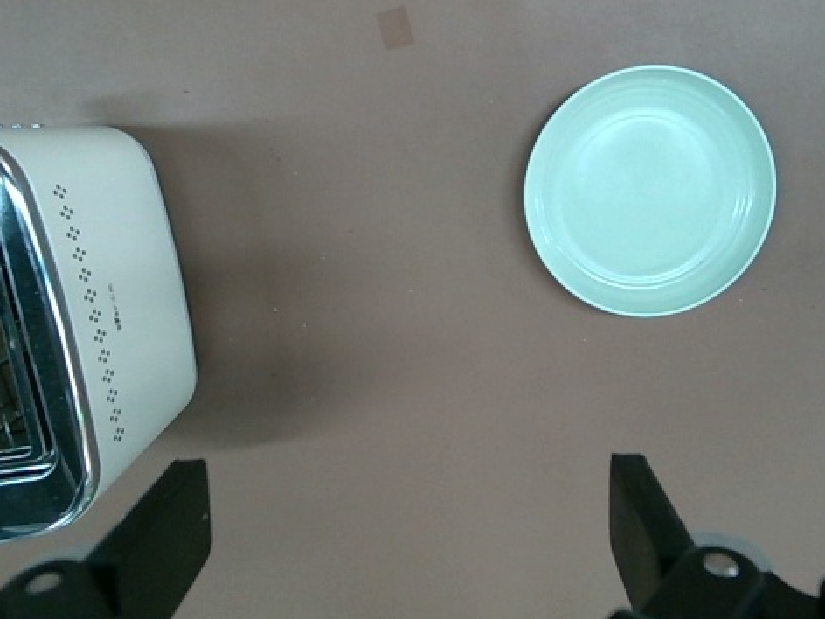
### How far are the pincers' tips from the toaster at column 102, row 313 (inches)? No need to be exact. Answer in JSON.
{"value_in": 13}

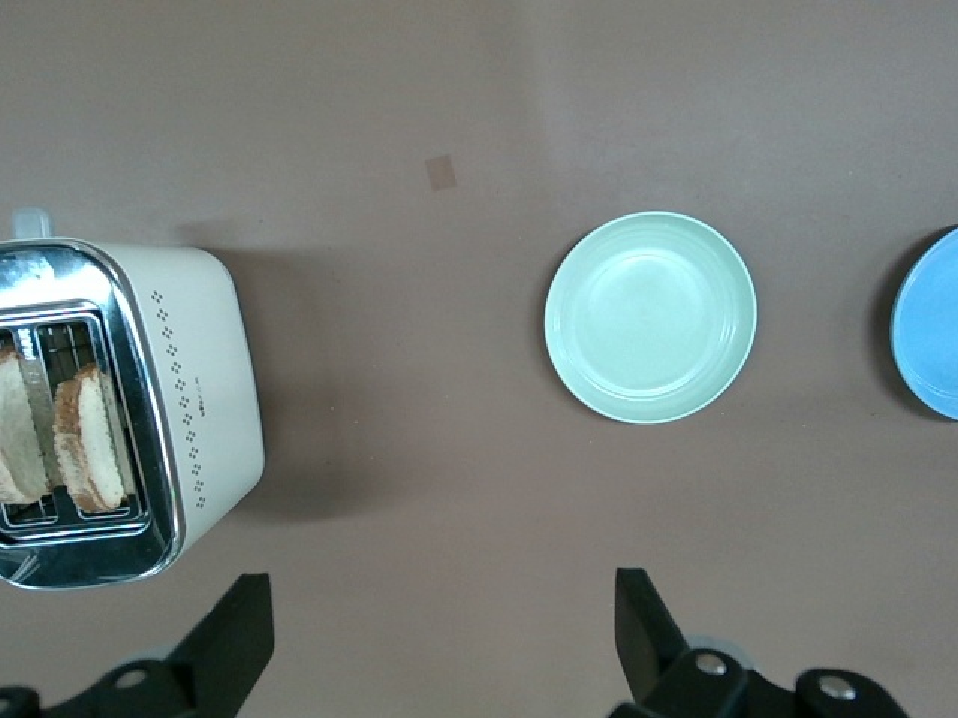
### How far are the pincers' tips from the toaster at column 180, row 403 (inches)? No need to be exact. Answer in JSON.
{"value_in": 13}

